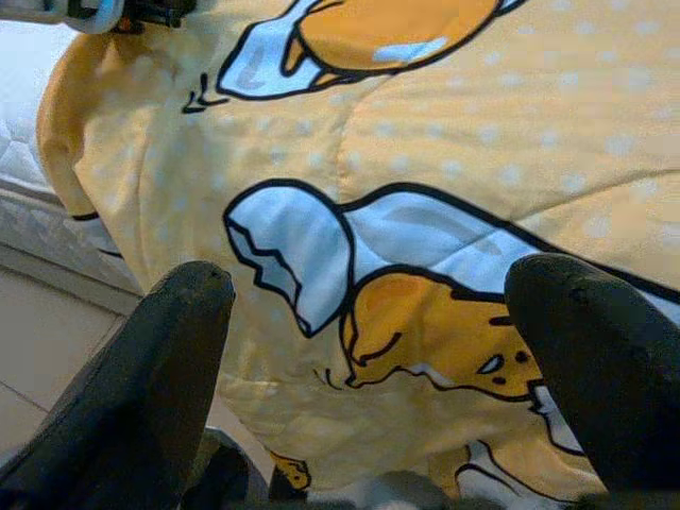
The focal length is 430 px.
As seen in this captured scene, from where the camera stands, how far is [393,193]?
24.9 cm

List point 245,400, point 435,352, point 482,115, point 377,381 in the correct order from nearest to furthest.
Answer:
point 482,115
point 435,352
point 377,381
point 245,400

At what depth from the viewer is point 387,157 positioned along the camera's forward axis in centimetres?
25.3

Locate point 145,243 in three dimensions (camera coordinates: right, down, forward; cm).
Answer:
(-15.6, -0.9, 34.4)

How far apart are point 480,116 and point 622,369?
7.70 inches

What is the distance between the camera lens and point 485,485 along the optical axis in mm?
383

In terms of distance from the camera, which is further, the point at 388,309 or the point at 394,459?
the point at 394,459

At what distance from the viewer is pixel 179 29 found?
0.341 metres

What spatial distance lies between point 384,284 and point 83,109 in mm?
277

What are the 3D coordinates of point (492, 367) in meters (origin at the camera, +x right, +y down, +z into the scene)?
(0.091, 0.067, 0.257)

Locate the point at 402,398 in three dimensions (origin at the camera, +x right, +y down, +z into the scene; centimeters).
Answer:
(5.0, 11.6, 34.6)

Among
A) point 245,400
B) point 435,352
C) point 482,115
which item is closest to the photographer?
point 482,115

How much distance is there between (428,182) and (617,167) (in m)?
0.089

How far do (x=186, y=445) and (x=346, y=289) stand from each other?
8.19 inches

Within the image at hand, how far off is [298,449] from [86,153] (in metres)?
0.332

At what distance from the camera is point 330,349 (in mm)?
319

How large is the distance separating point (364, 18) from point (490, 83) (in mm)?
117

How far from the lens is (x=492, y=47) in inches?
10.11

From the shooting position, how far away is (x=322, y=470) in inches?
17.67

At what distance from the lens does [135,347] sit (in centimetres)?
6.5

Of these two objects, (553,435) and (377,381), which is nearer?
(553,435)

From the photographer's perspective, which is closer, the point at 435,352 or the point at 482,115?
the point at 482,115

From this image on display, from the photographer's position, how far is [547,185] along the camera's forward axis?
210 mm
